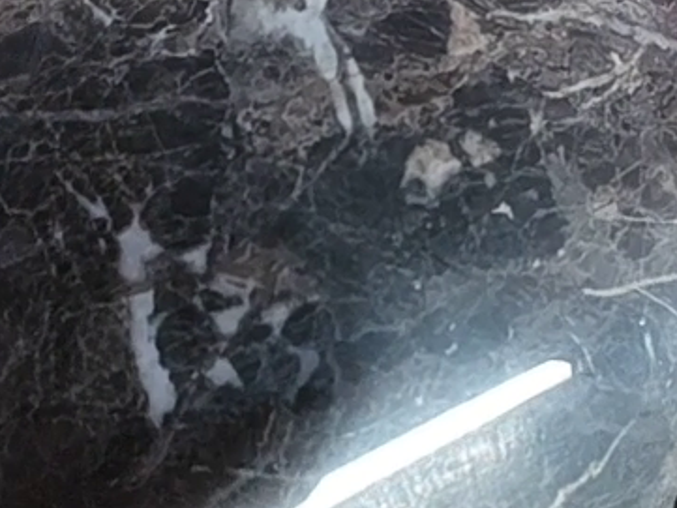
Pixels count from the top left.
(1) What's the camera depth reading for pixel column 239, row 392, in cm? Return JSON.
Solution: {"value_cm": 12.6}
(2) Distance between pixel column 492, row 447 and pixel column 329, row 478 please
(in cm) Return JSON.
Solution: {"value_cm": 4.3}
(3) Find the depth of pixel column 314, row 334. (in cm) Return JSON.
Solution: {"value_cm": 13.2}
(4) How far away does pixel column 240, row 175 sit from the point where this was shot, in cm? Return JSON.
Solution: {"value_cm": 12.6}
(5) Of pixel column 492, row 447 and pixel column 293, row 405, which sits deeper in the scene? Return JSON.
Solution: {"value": "pixel column 492, row 447"}
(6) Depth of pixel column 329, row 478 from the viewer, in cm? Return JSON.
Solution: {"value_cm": 13.3}
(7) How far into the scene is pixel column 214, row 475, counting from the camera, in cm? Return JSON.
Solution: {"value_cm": 12.4}
